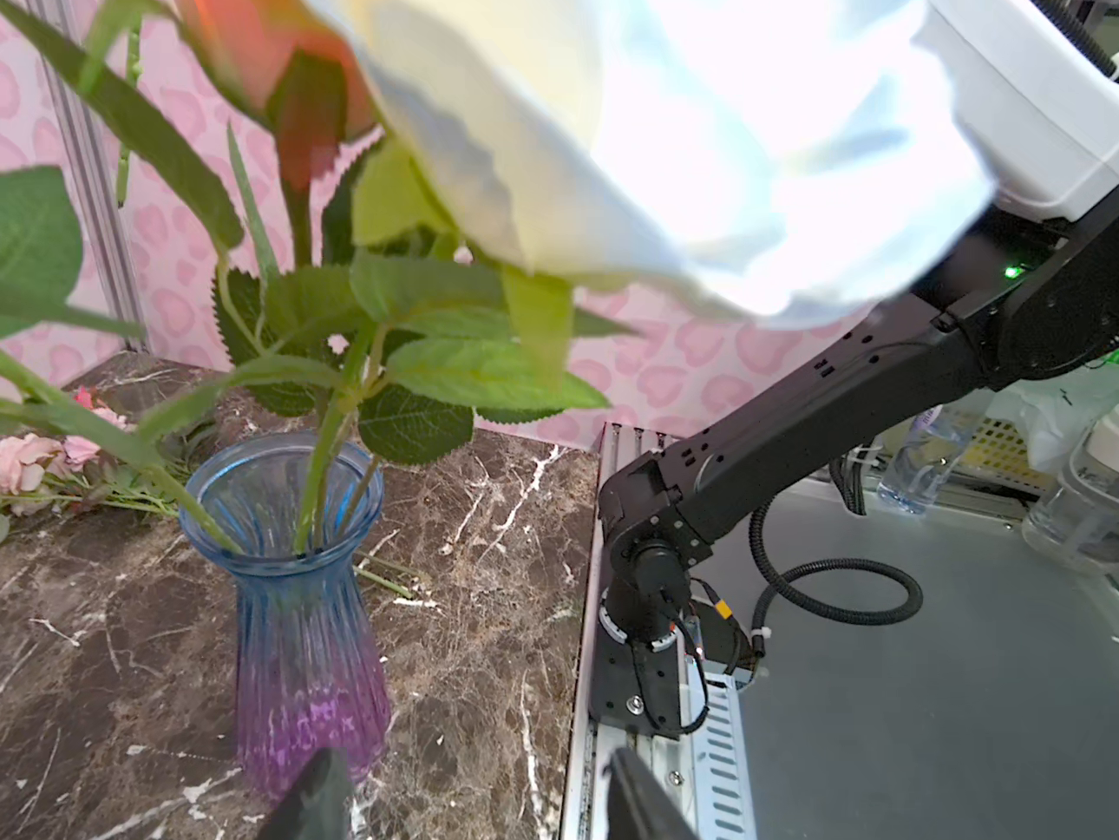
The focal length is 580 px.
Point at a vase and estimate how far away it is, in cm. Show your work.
Location: (310, 692)
Edges: (266, 436), (340, 748)
Apparent size = sqrt((340 - 266)^2 + (748 - 436)^2) = 321 px
True size ≈ 18.4 cm
Distance from the camera = focal length * true size / apparent size = 580 * 18.4 / 321 = 33.2 cm
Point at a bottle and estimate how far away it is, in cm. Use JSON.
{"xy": [940, 432], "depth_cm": 64.2}
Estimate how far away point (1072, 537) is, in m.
0.624
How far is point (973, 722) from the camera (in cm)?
47.8
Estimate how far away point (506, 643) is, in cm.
50.7
